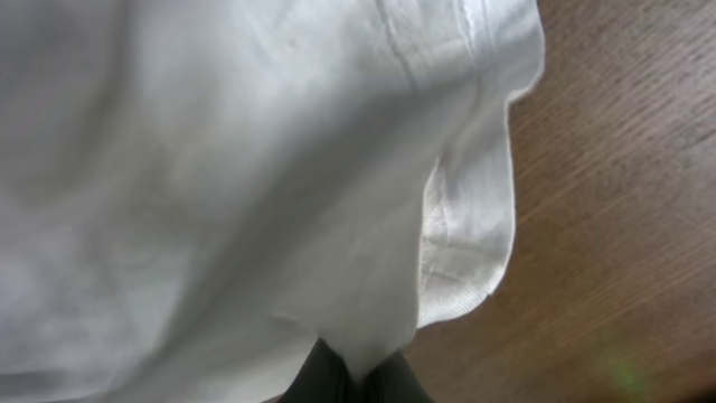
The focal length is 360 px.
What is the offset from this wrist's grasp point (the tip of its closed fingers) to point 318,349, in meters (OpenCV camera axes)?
(-0.007, -0.005, -0.023)

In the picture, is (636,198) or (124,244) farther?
(124,244)

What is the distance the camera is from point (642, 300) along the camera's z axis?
0.139m

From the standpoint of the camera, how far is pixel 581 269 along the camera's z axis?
137 mm

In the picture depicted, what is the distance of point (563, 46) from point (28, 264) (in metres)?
0.251

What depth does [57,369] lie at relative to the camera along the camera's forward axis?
21.5 centimetres

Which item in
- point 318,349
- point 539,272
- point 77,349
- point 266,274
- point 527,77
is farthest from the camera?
point 77,349

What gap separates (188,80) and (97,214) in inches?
3.25

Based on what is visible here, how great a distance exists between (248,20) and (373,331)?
4.00 inches

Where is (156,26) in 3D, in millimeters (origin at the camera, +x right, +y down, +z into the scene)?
(-67, -58, 121)

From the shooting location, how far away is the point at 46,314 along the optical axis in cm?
19.6

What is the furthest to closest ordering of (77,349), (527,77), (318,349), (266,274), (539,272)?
(77,349) → (266,274) → (539,272) → (527,77) → (318,349)

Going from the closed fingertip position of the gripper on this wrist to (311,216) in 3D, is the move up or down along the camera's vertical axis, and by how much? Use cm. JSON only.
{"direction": "up", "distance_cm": 2.8}

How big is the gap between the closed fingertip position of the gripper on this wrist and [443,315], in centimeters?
7.1

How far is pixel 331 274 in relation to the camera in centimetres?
15.3

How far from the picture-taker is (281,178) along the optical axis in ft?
0.459

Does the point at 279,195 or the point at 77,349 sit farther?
the point at 77,349

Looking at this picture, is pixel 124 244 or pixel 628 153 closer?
pixel 628 153

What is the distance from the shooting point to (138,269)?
17.4 cm

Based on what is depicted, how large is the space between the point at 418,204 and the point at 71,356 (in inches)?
8.75

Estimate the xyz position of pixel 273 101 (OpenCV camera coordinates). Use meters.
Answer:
(-0.029, -0.035, 0.127)

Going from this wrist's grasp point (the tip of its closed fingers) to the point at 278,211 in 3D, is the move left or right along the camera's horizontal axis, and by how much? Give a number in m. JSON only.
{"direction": "left", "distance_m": 0.031}

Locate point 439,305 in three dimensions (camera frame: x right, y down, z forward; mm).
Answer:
(35, 43, 150)

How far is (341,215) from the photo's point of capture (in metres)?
0.142

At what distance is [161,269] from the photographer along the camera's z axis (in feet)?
0.560

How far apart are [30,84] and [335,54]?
0.388 ft

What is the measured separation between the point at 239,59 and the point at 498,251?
11.6 centimetres
